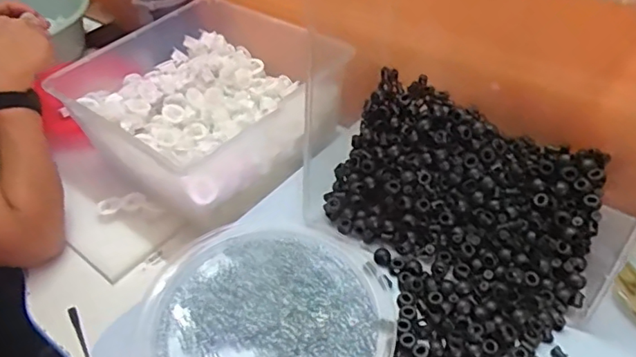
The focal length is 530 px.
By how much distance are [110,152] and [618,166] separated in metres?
0.632

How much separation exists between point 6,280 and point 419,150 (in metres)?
0.607

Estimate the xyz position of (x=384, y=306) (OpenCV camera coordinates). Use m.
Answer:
(0.065, 0.124, 0.516)

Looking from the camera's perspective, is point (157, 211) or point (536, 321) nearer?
point (536, 321)

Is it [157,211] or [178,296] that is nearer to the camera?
[178,296]

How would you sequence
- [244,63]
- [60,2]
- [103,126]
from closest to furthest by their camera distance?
1. [103,126]
2. [244,63]
3. [60,2]

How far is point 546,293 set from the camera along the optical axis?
504mm

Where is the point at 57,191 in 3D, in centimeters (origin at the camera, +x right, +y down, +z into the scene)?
(-32.7, 1.7, 67.1)

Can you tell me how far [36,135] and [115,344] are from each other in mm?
300

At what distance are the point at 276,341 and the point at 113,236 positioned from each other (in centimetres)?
32.0

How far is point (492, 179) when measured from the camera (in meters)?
0.559

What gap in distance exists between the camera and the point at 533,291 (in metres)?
0.503

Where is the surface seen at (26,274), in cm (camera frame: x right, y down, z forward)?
(-36.1, 11.9, 66.1)

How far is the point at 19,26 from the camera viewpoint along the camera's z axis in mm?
734

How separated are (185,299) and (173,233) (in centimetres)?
18.8

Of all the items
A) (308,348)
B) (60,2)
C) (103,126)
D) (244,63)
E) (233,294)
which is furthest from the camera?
(60,2)

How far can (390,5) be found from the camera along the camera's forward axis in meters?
0.631

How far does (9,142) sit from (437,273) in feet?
1.758

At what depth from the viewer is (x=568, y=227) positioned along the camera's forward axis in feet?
1.697

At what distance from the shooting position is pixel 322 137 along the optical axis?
80.0 centimetres

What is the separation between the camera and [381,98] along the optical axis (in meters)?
0.602

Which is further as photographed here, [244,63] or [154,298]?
[244,63]

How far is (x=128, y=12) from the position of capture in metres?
1.255
